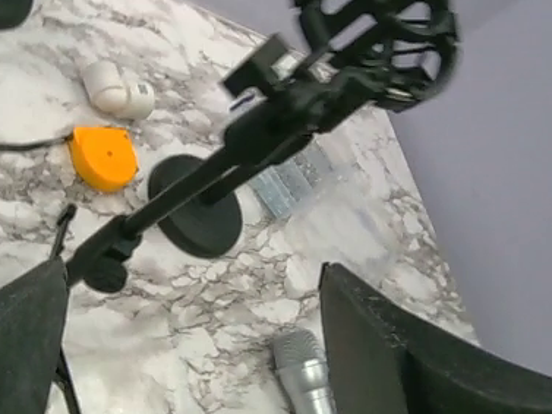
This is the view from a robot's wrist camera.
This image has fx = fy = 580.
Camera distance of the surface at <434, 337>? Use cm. 9.8 cm from the camera.
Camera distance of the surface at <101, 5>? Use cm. 60.3 cm from the camera.
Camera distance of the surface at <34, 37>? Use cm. 51.0 cm from the camera.
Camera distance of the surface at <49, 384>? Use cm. 12.7 cm from the camera.
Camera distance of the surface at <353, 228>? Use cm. 78.1 cm from the camera.
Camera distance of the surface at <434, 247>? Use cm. 94.7 cm from the camera.
